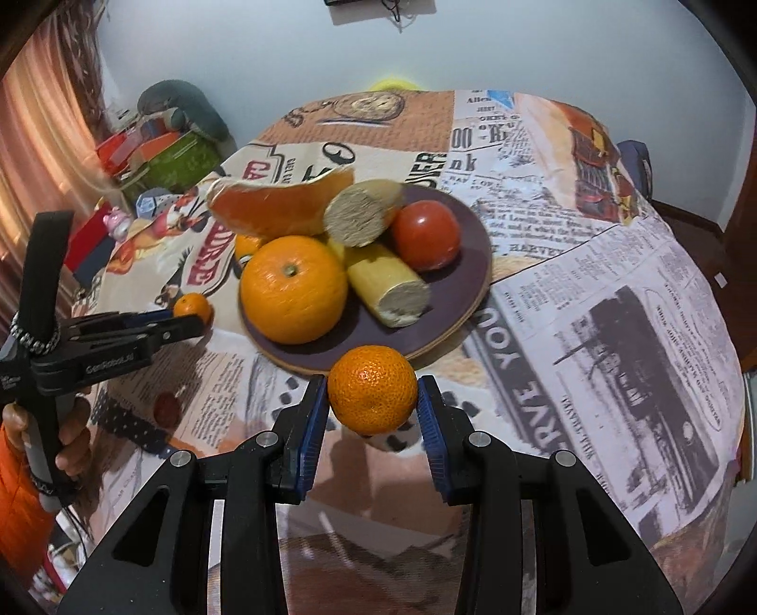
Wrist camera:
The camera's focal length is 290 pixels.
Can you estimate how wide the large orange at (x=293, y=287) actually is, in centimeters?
About 6.4cm, judging by the image.

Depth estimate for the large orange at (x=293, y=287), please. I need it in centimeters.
Its depth is about 15.3cm.

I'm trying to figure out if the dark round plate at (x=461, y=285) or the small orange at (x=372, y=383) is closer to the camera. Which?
The small orange is nearer.

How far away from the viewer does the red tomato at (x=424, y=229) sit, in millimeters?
About 176mm from the camera.

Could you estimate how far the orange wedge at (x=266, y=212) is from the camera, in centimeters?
The camera is 16.0cm from the orange wedge at (x=266, y=212).

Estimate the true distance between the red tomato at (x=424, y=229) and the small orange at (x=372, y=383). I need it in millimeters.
Somewhere around 111mm.

